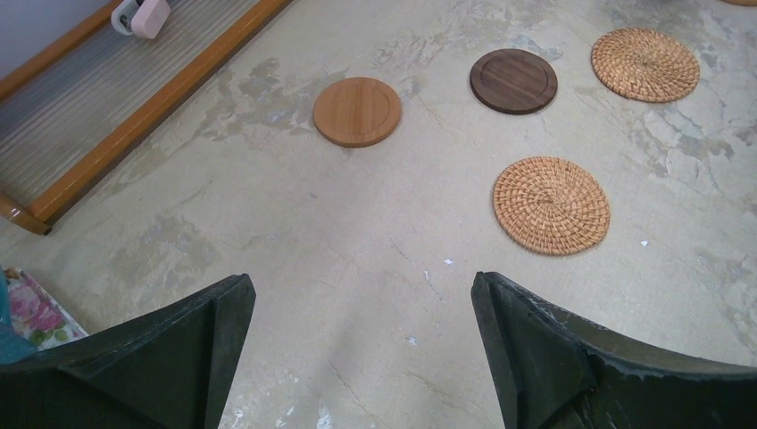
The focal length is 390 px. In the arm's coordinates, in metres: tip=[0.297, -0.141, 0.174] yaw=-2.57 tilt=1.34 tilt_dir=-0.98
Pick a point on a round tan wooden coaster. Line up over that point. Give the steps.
Round tan wooden coaster: at (358, 107)
Spot straight below the gripper: (390, 355)
Offset right in the picture ≈ -0.029 m
Offset up in the picture ≈ 0.239 m
Picture right, in the arm's axes = (cos(yaw), sin(yaw)) = (cos(-2.57), sin(-2.57)) = (-0.841, -0.541)
Picture up, in the arm's axes = (-sin(yaw), cos(yaw)) = (0.541, -0.841)
Move = offset right × picture right + offset up × picture up = -0.029 × (-0.841, -0.541) + 0.239 × (0.541, -0.841) = (0.154, -0.185) m
Target = tip + move = (0.297, -0.141) + (0.154, -0.185) = (0.451, -0.326) m
Distance to move = √(0.154² + (-0.185)²) = 0.241 m
Lined up before moving (within 0.02 m)? 0.241 ≥ 0.02, so no
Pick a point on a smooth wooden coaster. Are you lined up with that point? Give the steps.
Smooth wooden coaster: at (513, 78)
Spot straight below the gripper: (390, 355)
Offset right in the picture ≈ 0.133 m
Offset up in the picture ≈ 0.272 m
Picture right, in the arm's axes = (cos(yaw), sin(yaw)) = (cos(-2.57), sin(-2.57)) = (-0.841, -0.541)
Picture up, in the arm's axes = (-sin(yaw), cos(yaw)) = (0.541, -0.841)
Move = offset right × picture right + offset up × picture up = 0.133 × (-0.841, -0.541) + 0.272 × (0.541, -0.841) = (0.035, -0.301) m
Target = tip + move = (0.297, -0.141) + (0.035, -0.301) = (0.332, -0.442) m
Distance to move = √(0.035² + (-0.301)²) = 0.303 m
Lined up (within 0.02 m)? 0.303 ≥ 0.02, so no
